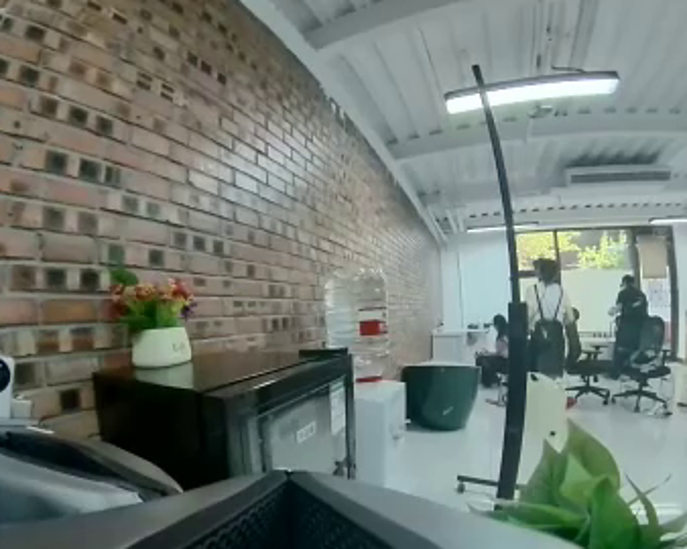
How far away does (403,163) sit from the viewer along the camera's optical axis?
364.7 centimetres

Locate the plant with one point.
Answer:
[614,527]

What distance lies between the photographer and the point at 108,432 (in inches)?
17.26

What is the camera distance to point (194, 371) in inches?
18.23

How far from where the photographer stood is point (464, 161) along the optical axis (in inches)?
148.93

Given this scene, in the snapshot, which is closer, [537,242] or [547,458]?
[547,458]

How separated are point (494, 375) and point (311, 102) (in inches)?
151.06

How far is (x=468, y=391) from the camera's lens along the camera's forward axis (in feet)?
7.997

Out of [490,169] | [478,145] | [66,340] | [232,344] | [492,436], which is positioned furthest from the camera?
[490,169]

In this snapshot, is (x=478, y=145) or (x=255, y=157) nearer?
(x=255, y=157)

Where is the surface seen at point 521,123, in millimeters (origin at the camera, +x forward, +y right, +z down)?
(2888, 1830, -1572)

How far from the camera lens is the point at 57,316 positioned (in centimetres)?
43.2

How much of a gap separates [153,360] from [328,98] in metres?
1.875

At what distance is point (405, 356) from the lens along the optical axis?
117.96 inches

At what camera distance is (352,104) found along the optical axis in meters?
2.191

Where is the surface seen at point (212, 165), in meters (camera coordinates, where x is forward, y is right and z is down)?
(0.889, -0.397, -0.350)

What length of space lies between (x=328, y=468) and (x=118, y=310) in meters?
0.548

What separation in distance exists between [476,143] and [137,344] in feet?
11.445
